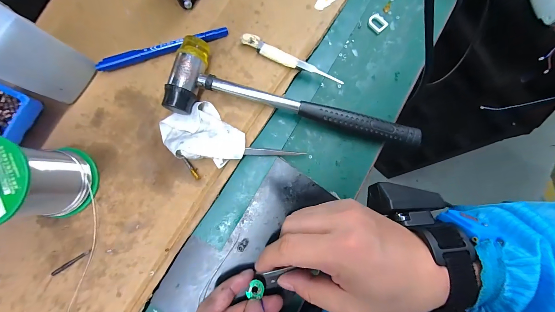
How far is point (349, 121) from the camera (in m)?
0.231
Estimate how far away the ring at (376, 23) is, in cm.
27.3
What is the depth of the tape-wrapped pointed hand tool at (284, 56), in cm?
25.5
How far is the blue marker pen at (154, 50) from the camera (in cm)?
25.1
